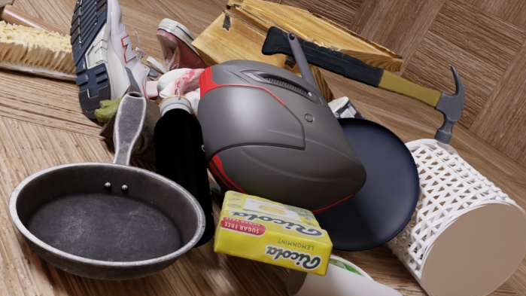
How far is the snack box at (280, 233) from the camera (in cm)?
79.5
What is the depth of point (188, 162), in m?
0.811
